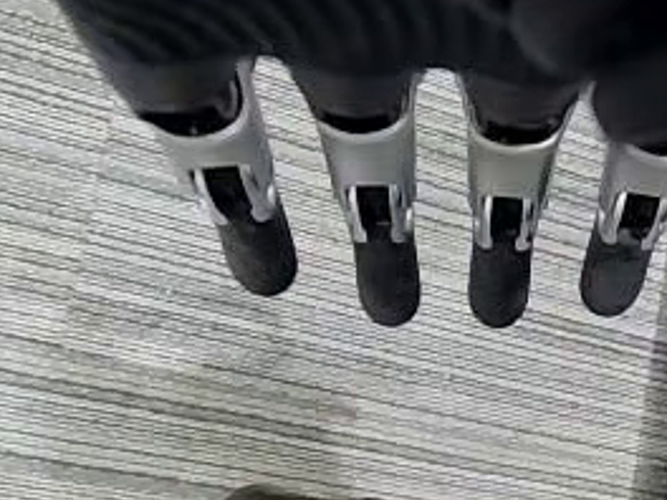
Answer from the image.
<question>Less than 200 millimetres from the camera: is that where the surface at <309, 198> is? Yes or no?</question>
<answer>No.</answer>
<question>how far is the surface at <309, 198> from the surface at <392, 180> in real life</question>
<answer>Roughly 396 millimetres.</answer>
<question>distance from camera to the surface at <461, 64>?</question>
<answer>About 86 millimetres from the camera.</answer>
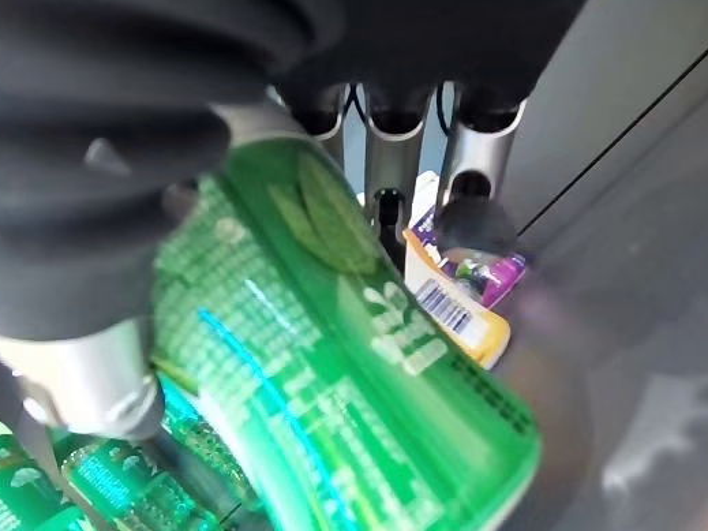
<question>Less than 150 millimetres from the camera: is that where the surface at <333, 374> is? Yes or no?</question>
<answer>Yes.</answer>
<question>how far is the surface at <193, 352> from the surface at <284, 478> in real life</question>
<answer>Roughly 26 millimetres.</answer>
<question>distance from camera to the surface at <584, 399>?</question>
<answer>About 101 millimetres from the camera.</answer>
